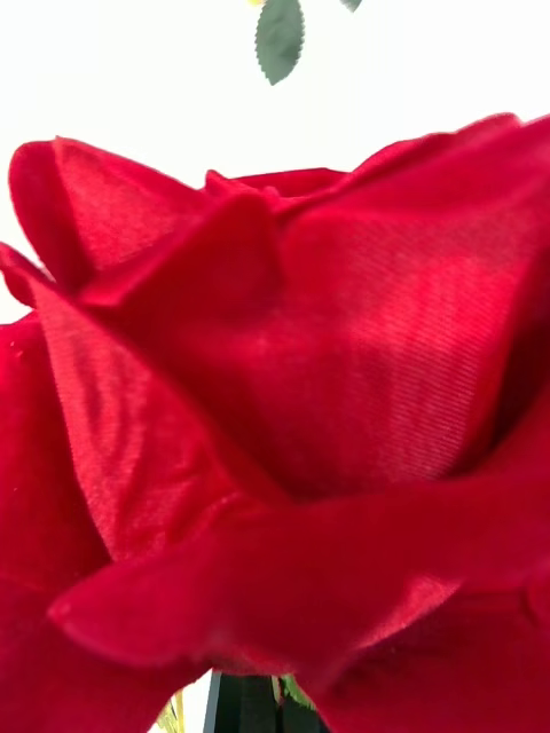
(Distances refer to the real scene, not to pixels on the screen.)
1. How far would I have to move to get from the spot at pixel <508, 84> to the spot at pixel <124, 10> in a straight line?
8.5 in
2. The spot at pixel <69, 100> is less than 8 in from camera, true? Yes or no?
no
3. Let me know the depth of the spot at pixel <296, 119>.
10.0 in
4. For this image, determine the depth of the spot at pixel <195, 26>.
9.9 in
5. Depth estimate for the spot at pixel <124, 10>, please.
10.0 in
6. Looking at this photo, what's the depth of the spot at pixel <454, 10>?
9.5 in
